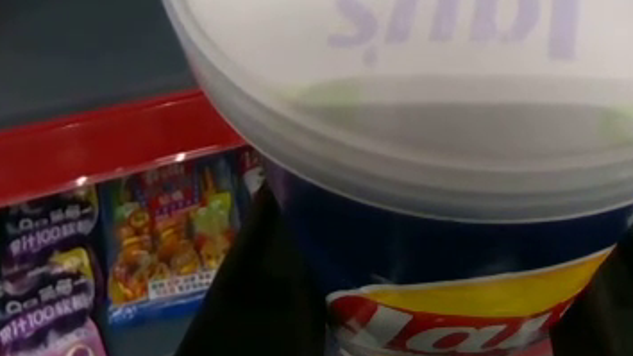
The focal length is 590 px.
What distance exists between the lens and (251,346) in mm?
75

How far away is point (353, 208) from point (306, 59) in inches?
0.61

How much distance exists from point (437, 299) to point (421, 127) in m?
0.03

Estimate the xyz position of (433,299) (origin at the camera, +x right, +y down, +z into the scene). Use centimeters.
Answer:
(1.5, 1.5, 7.0)

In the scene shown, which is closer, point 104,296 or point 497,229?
point 497,229

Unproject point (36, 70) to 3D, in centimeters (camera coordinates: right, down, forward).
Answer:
(-14.9, -5.9, 33.6)

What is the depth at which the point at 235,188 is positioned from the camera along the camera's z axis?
0.73 m

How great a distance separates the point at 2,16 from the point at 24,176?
0.11m

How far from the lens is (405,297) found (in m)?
0.07

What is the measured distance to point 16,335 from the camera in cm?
66.7

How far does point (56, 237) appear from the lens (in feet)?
2.38

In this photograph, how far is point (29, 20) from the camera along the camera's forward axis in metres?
0.36

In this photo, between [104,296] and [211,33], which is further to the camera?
[104,296]

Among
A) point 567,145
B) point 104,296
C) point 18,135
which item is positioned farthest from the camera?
point 104,296

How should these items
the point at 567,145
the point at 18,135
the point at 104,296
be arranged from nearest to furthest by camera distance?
the point at 567,145 < the point at 18,135 < the point at 104,296

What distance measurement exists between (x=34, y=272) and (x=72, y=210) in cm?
8.1

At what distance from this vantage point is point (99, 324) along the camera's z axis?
0.67 meters

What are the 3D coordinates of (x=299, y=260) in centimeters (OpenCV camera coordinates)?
(-0.2, 1.2, 8.5)

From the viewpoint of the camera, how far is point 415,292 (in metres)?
0.07

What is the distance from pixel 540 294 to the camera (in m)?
0.07

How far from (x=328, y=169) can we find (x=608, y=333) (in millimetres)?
47

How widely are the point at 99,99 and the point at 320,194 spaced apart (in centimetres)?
28.7

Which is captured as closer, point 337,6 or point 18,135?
point 337,6
